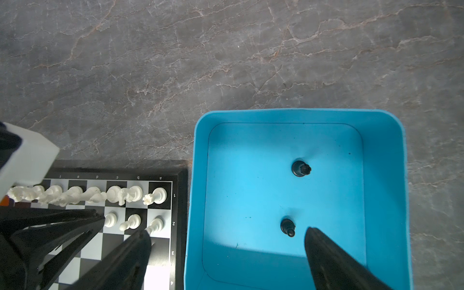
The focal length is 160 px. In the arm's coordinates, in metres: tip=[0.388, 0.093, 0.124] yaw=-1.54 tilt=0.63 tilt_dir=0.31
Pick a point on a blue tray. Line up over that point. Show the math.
Blue tray: at (350, 199)
Where the gripper would land: (242, 199)
Gap right in the picture ≈ 0.121 m
Gap up in the picture ≈ 0.002 m
Picture right, in the arm's axes = (cos(yaw), sin(yaw)) = (cos(-1.54), sin(-1.54)) = (0.031, -1.000)
Picture up, in the arm's axes = (-sin(yaw), cos(yaw)) = (1.000, 0.031)
Move = gap right × picture right + gap up × picture up = 0.121 × (0.031, -1.000) + 0.002 × (1.000, 0.031) = (0.006, -0.121) m
New position = tip + move = (0.388, 0.093) + (0.006, -0.121) = (0.394, -0.028) m
Length of the move = √(0.006² + (-0.121)²) = 0.121 m
Lined up before moving (within 0.02 m)? 0.121 ≥ 0.02, so no
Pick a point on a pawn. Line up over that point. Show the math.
Pawn: at (134, 220)
Where the gripper would land: (242, 199)
Gap right in the picture ≈ -0.130 m
Gap up in the picture ≈ -0.023 m
Picture right, in the arm's axes = (cos(yaw), sin(yaw)) = (cos(-1.54), sin(-1.54)) = (0.031, -1.000)
Picture up, in the arm's axes = (-sin(yaw), cos(yaw)) = (1.000, 0.031)
Move = gap right × picture right + gap up × picture up = -0.130 × (0.031, -1.000) + (-0.023) × (1.000, 0.031) = (-0.027, 0.129) m
New position = tip + move = (0.388, 0.093) + (-0.027, 0.129) = (0.361, 0.222) m
Length of the move = √((-0.027)² + 0.129²) = 0.132 m
Lined up before moving (within 0.02 m)? 0.132 ≥ 0.02, so no
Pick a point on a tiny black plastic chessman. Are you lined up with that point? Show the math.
Tiny black plastic chessman: at (300, 168)
Where the gripper would land: (242, 199)
Gap right in the picture ≈ 0.064 m
Gap up in the picture ≈ 0.035 m
Picture right, in the arm's axes = (cos(yaw), sin(yaw)) = (cos(-1.54), sin(-1.54)) = (0.031, -1.000)
Picture up, in the arm's axes = (-sin(yaw), cos(yaw)) = (1.000, 0.031)
Move = gap right × picture right + gap up × picture up = 0.064 × (0.031, -1.000) + 0.035 × (1.000, 0.031) = (0.037, -0.063) m
New position = tip + move = (0.388, 0.093) + (0.037, -0.063) = (0.425, 0.030) m
Length of the move = √(0.037² + (-0.063)²) = 0.073 m
Lined up (within 0.02 m)? 0.073 ≥ 0.02, so no
